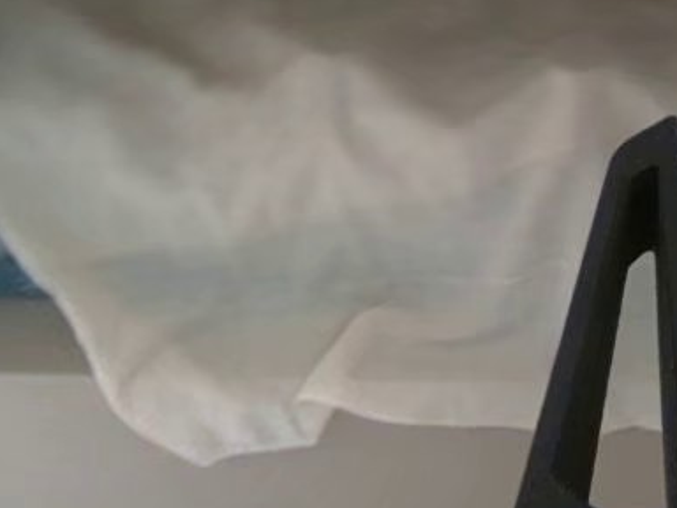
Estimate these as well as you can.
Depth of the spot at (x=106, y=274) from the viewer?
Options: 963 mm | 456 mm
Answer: 963 mm
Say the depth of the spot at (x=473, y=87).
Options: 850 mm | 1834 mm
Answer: 850 mm
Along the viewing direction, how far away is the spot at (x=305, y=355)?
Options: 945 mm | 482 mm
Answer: 945 mm
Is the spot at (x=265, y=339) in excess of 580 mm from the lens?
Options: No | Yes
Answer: Yes
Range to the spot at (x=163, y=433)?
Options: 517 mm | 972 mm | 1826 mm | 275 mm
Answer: 972 mm
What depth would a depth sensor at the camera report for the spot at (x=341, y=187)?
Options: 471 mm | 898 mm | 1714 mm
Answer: 898 mm
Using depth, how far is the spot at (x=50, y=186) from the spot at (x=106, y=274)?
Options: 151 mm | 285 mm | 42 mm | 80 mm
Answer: 80 mm
